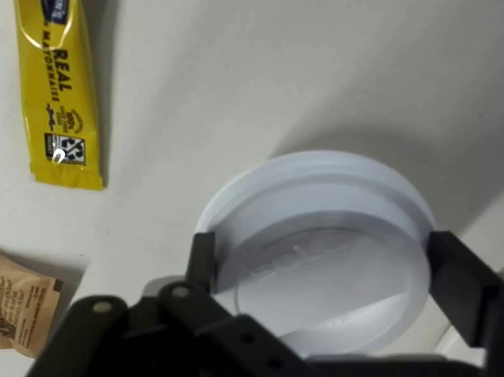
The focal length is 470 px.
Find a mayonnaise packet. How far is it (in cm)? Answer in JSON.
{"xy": [60, 82], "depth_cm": 15.8}
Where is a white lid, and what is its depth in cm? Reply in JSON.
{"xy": [336, 279], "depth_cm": 15.8}
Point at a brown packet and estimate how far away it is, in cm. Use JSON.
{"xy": [6, 299], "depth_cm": 21.4}
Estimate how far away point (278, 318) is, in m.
0.17
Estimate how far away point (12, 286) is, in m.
0.21
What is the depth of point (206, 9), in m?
0.16
